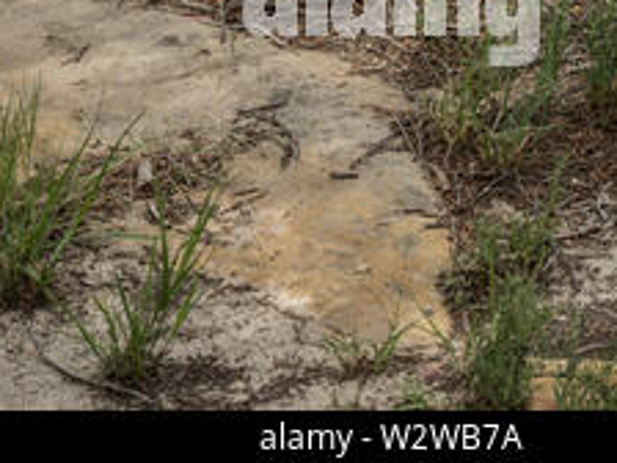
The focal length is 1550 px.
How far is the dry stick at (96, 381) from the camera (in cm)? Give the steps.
Endpoints: (23, 323), (160, 407)
Actual span ≈ 40.1 cm
Apparent span = √((160 - 23)² + (407 - 323)²) = 161 px
Depth = focal length · actual span / apparent span = 1550 · 40.1 / 161 = 386.1 cm
